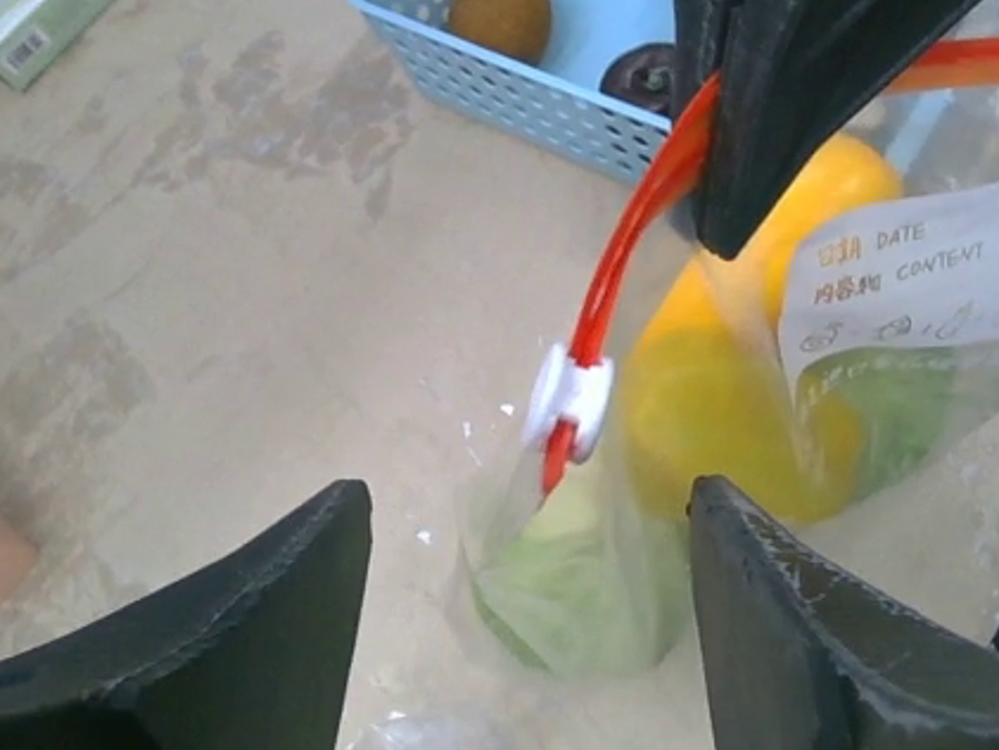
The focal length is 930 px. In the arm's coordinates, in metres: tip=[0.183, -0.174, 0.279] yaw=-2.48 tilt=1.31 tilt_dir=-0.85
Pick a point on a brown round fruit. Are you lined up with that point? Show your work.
Brown round fruit: at (501, 3)
Where the gripper would land if it went straight down: (684, 688)
Gap right in the image ~ -0.073 m
Gap up in the image ~ 0.341 m
Image right, in the arm's axes = (cos(yaw), sin(yaw)) = (cos(-2.48), sin(-2.48)) = (-0.789, -0.614)
Image up, in the arm's axes = (-sin(yaw), cos(yaw)) = (0.614, -0.789)
Move = gap right * image right + gap up * image up = -0.073 * (-0.789, -0.614) + 0.341 * (0.614, -0.789) = (0.267, -0.224) m
New position = tip + move = (0.183, -0.174) + (0.267, -0.224) = (0.450, -0.398) m
Length of the move = sqrt(0.267**2 + (-0.224)**2) = 0.349 m
Lined up (within 0.02 m)? 0.349 >= 0.02, so no
